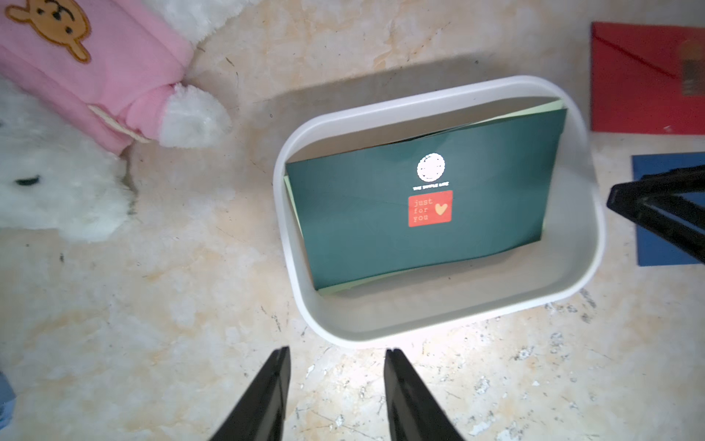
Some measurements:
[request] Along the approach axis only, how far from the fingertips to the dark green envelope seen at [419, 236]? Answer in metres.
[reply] 0.121 metres
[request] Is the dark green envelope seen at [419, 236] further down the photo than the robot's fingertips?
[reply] no
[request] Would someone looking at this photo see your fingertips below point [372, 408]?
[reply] no
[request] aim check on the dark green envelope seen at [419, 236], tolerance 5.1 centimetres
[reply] no
